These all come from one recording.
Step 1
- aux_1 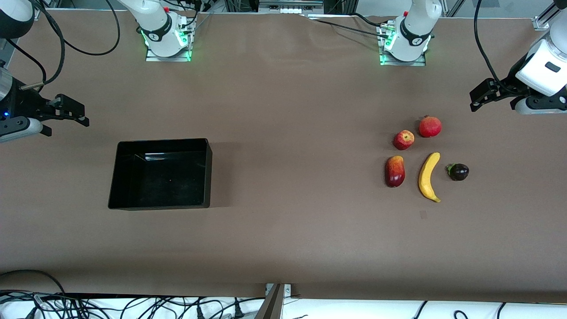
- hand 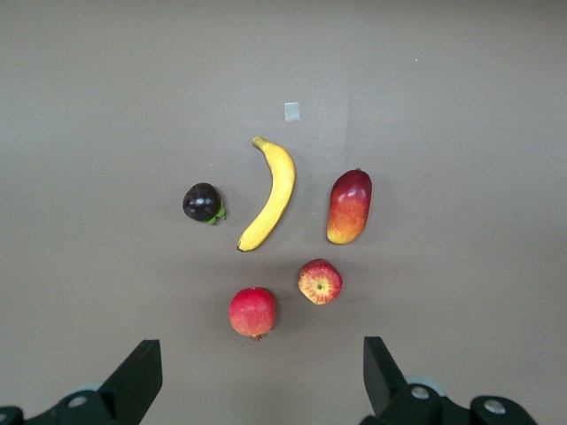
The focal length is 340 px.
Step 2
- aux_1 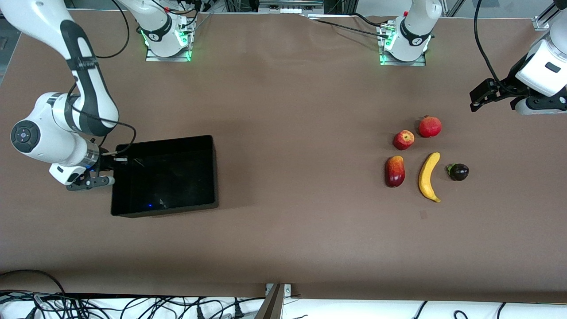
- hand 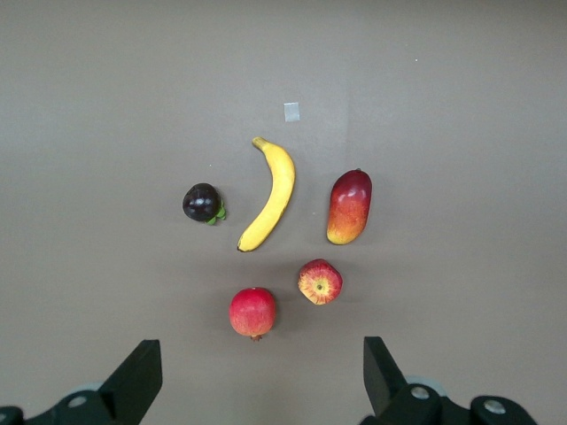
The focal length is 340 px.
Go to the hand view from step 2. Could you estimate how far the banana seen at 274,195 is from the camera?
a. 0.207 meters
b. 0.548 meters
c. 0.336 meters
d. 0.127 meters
b

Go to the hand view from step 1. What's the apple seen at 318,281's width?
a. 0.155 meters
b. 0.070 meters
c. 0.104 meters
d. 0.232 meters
b

